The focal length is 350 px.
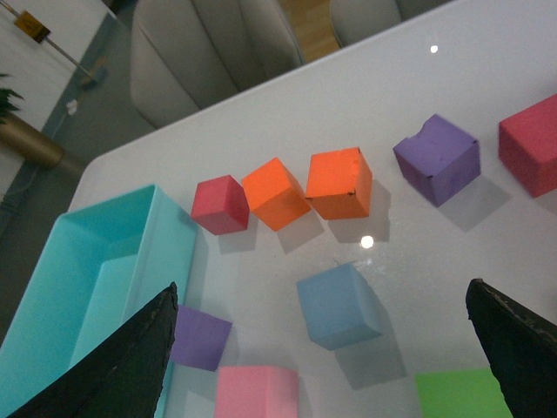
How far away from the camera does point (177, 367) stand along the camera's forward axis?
45.4 cm

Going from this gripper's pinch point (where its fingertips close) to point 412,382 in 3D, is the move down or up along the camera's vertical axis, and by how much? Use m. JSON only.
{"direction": "down", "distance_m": 0.135}

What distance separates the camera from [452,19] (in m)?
0.508

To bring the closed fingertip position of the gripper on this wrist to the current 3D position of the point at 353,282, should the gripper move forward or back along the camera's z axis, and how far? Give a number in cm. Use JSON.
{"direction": "forward", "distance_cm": 22.4}

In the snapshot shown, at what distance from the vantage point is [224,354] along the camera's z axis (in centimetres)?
42.9

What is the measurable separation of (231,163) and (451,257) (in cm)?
38.0

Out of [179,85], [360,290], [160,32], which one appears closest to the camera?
[360,290]

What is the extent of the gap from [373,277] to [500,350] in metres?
0.307

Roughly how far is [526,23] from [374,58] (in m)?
0.197

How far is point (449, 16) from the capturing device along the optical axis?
0.514 meters

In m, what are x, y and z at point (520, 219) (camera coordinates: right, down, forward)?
(0.239, 0.007, 0.341)

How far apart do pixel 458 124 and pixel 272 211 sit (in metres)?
0.252

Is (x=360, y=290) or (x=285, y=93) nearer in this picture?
(x=360, y=290)

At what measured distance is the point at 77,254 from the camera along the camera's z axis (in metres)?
0.591

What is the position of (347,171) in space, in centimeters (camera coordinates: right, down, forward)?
(7.7, -4.7, 39.2)

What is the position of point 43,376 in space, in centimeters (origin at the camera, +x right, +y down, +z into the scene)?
(-34.2, 23.7, 49.7)

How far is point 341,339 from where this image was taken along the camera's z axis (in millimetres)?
331

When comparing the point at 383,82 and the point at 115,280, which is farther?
the point at 115,280

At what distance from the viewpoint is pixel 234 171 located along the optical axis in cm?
58.7

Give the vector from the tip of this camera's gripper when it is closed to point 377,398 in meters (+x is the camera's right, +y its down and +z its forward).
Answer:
(0.086, 0.154, 0.228)

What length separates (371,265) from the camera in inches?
15.53

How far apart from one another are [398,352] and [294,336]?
115 millimetres

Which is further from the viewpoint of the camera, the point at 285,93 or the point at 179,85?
the point at 179,85

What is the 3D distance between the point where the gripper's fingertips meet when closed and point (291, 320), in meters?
0.325

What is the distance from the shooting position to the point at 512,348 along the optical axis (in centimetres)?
8.1

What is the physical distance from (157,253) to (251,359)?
18.5cm

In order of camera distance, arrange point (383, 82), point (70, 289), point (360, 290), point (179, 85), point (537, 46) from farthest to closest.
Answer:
1. point (179, 85)
2. point (70, 289)
3. point (383, 82)
4. point (537, 46)
5. point (360, 290)
